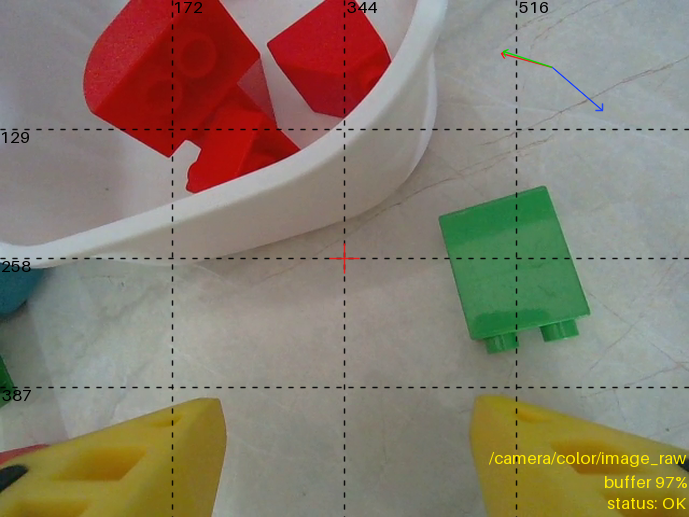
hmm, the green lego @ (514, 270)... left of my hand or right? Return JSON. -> {"estimate": "right"}
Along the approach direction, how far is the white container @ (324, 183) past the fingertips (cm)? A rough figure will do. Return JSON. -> {"estimate_cm": 3}
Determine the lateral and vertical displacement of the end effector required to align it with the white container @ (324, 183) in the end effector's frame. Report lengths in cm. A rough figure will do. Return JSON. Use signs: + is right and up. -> {"right_cm": -1, "up_cm": 4}
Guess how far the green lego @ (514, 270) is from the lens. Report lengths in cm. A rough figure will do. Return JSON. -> {"estimate_cm": 12}
